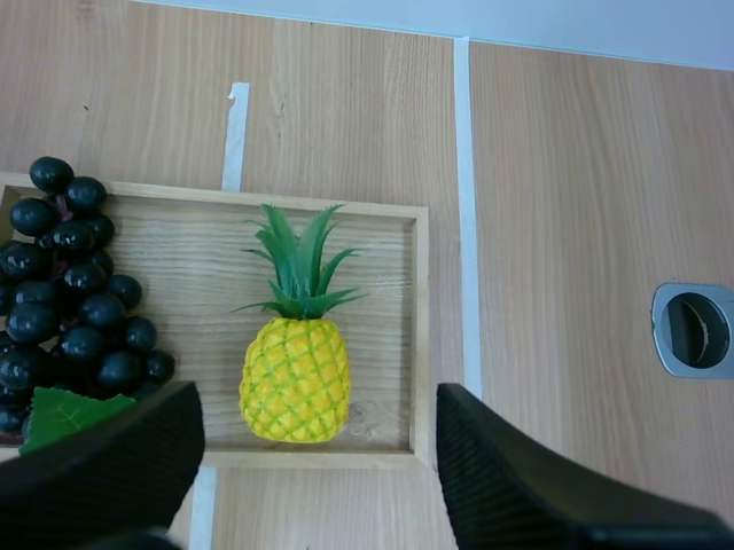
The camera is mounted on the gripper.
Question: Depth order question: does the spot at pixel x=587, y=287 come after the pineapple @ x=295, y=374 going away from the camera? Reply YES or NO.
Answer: YES.

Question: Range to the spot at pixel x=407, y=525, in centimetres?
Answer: The range from the camera to the spot at pixel x=407, y=525 is 27.4 centimetres.

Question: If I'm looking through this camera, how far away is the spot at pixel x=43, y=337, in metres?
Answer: Seen from the camera, the spot at pixel x=43, y=337 lies at a depth of 0.212 metres.

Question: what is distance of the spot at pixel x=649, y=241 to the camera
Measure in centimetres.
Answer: From the viewpoint of this photo, the spot at pixel x=649, y=241 is 33.7 centimetres away.

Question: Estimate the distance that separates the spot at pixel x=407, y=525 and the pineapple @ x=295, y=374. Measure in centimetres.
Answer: distance from the spot at pixel x=407, y=525 to the pineapple @ x=295, y=374 is roughly 13.3 centimetres

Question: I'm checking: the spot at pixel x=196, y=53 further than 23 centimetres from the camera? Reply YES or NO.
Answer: YES.

